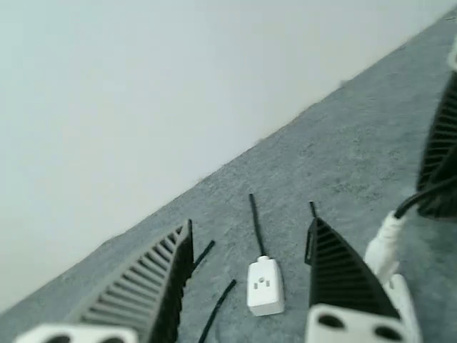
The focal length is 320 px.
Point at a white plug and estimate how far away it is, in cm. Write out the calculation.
Location: (265, 291)
Endpoints: (262, 256), (266, 314)
Apparent size = √((266 − 262)² + (314 − 256)²) = 58 px
Real size ≈ 5.7 cm
Depth = focal length × real size / apparent size = 320 × 5.7 / 58 = 31.4 cm
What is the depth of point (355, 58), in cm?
58.3
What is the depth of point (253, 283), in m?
0.30
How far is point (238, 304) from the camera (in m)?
0.32
